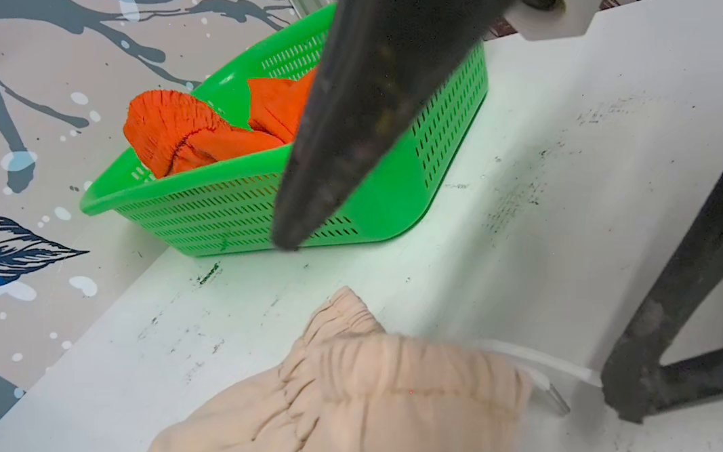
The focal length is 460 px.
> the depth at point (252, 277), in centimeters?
39.8 cm.
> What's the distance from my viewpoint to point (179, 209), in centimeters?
38.7 cm.
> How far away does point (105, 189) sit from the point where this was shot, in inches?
19.0 in.
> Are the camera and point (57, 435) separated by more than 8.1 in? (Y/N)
Y.
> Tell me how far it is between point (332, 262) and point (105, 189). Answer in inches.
10.5 in.
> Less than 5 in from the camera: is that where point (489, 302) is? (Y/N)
N.
